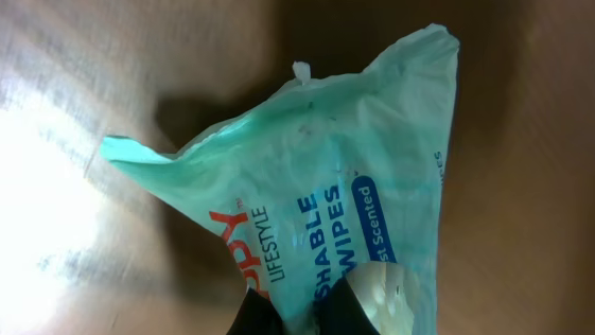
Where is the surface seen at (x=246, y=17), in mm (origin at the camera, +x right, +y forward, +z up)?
(-13, 86, 38)

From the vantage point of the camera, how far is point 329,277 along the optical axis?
2.67 inches

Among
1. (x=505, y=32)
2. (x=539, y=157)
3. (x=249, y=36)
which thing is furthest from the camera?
(x=539, y=157)

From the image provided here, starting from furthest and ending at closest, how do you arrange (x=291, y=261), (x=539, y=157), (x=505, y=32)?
(x=539, y=157) → (x=505, y=32) → (x=291, y=261)

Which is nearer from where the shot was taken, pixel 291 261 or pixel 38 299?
pixel 291 261

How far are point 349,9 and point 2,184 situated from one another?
9.9cm

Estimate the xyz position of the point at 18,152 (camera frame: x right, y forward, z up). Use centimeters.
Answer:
(-6.7, 8.1, 0.4)

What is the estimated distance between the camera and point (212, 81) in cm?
8.9

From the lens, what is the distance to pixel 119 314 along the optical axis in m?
0.10

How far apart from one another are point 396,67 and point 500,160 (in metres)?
0.07

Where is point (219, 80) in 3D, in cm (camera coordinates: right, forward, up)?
(-2.1, 8.9, 2.3)

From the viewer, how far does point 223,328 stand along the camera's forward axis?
0.12 meters

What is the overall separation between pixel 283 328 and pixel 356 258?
0.065 ft

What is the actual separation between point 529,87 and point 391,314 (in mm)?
96

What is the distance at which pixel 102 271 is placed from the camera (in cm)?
9.6

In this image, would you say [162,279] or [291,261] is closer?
[291,261]

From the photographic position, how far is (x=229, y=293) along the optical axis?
0.11 metres

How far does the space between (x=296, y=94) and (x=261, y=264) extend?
0.04 m

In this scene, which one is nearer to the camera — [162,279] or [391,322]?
[391,322]

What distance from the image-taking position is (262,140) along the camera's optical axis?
0.07 m

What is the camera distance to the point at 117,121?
85mm

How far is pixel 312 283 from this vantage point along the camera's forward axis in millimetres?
68
